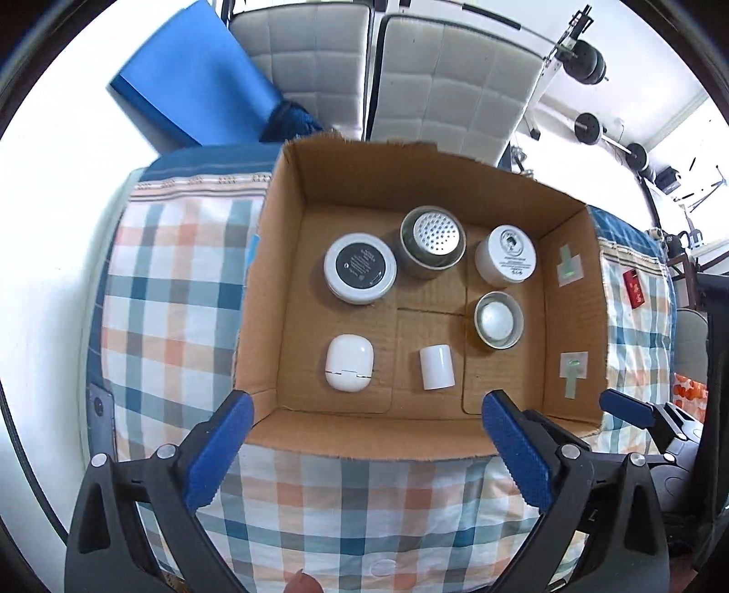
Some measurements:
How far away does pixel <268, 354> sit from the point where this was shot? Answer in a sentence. It's 23.7 centimeters away.
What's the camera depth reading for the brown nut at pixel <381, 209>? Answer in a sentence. No brown nut in view, so I can't say.
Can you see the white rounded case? Yes.
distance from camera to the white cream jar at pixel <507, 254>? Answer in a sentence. That's 27.9 centimeters.
